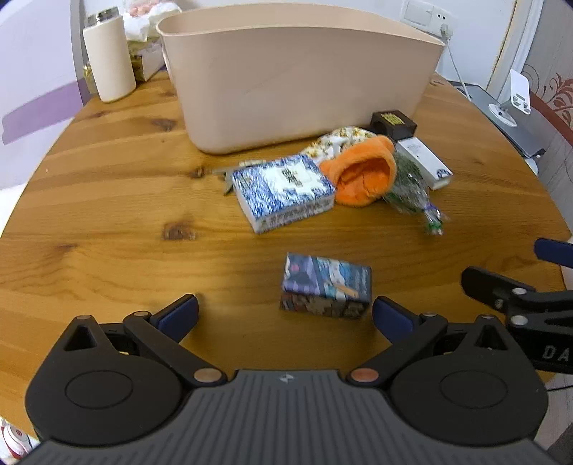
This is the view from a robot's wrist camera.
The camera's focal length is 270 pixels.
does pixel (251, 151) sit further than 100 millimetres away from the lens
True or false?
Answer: True
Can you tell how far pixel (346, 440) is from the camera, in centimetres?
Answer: 4 centimetres
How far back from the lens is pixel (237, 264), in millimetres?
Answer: 173 millimetres
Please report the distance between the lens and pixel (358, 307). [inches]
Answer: 6 inches
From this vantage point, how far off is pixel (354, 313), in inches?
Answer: 6 inches
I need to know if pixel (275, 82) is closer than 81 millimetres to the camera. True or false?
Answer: False
